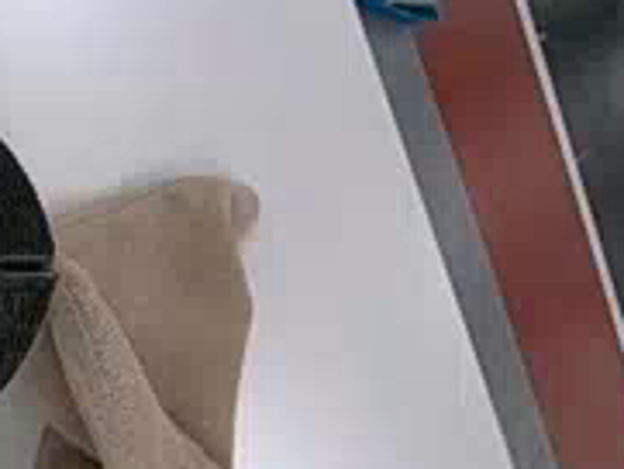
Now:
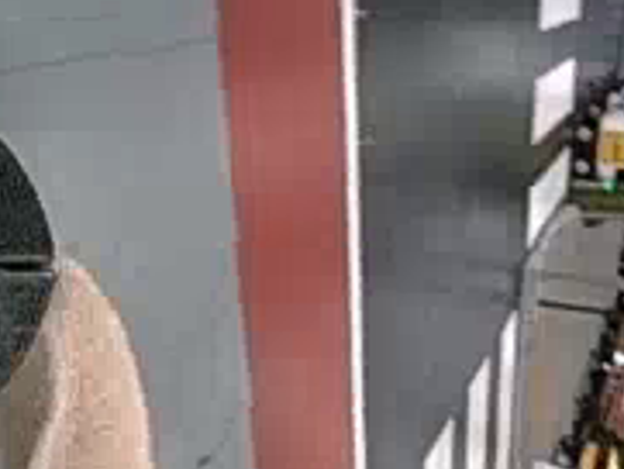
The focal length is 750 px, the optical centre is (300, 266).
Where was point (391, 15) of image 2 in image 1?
[573, 35]
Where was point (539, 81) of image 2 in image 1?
out of view
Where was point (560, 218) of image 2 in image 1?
out of view
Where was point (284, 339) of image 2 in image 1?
[562, 368]
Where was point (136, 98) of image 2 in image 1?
hidden
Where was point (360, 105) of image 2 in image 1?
[568, 124]
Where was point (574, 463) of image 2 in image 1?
out of view
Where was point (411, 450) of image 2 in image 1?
out of view
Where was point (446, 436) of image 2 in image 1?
out of view
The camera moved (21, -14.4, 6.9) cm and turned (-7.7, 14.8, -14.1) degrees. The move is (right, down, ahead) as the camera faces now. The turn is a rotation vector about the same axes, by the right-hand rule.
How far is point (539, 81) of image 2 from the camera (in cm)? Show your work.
Match in image 1: out of view, so can't triangulate
Depth by eye ≈ 626.5 cm
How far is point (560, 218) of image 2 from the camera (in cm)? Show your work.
Match in image 1: out of view, so can't triangulate
Depth by eye ≈ 790.5 cm
